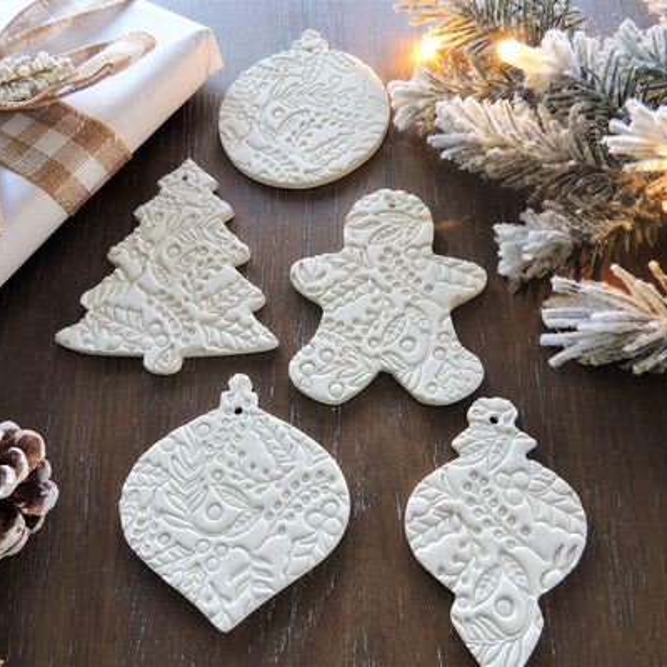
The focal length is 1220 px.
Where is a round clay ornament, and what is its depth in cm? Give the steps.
Location: (304, 115)
Edge pixels: (222, 142), (384, 89)
Size in the image = sqrt((384 - 222)**2 + (142 - 89)**2) = 170 px
Real size ~ 7.0 cm
Distance = focal length * real size / size in the image = 1220 * 7.0 / 170 = 50.2 cm
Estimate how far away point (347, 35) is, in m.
0.532
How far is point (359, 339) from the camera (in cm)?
45.0
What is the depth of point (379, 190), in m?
0.482
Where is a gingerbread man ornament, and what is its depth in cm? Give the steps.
Location: (387, 307)
Edge pixels: (386, 371), (389, 190)
Size in the image = sqrt((389 - 386)**2 + (371 - 190)**2) = 181 px
Real size ~ 6.7 cm
Distance = focal length * real size / size in the image = 1220 * 6.7 / 181 = 45.2 cm
